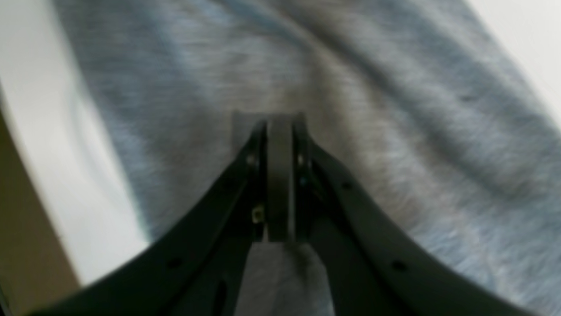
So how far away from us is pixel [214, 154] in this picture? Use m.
0.161m

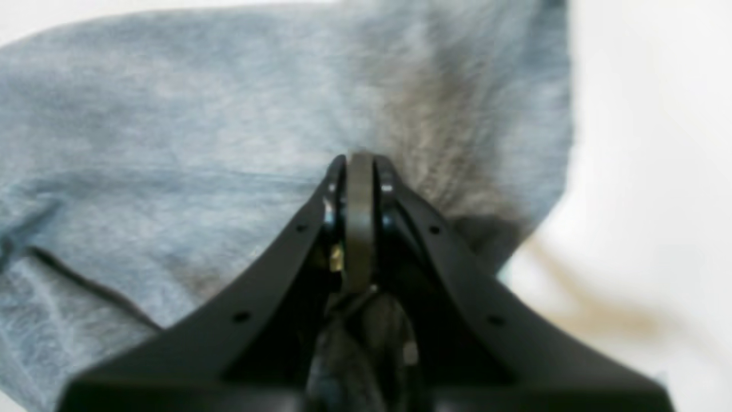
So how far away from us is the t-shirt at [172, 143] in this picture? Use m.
0.126m

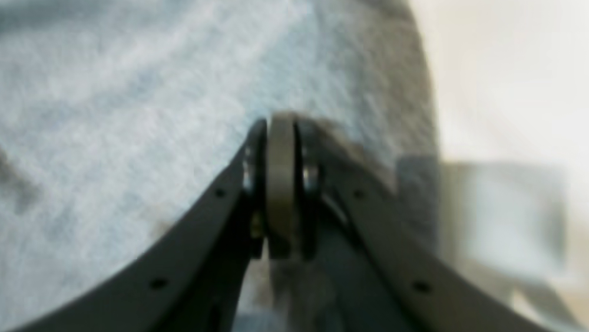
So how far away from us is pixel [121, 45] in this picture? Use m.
0.134m

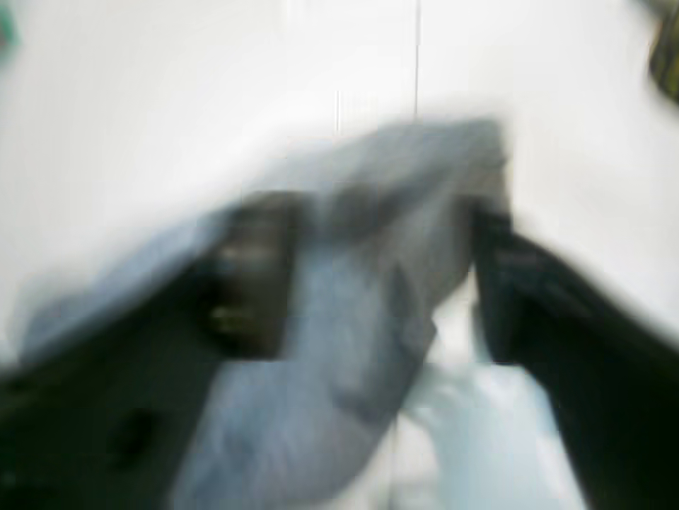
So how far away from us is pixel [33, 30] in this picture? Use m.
0.438m

